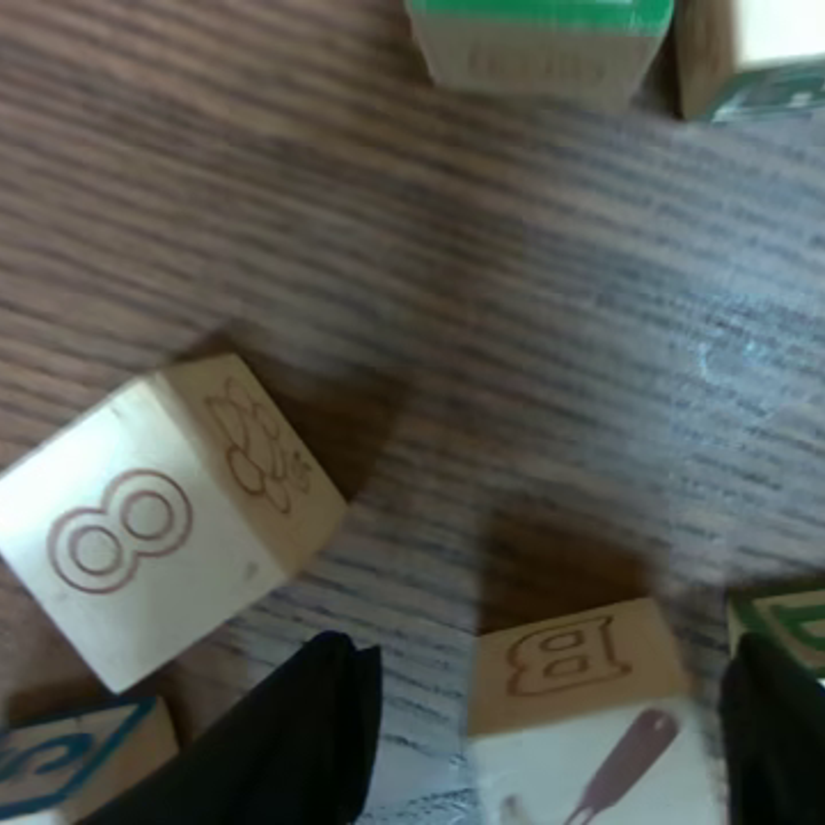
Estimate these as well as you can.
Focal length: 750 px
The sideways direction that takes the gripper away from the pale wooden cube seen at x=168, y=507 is right.
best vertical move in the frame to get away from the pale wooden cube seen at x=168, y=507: down
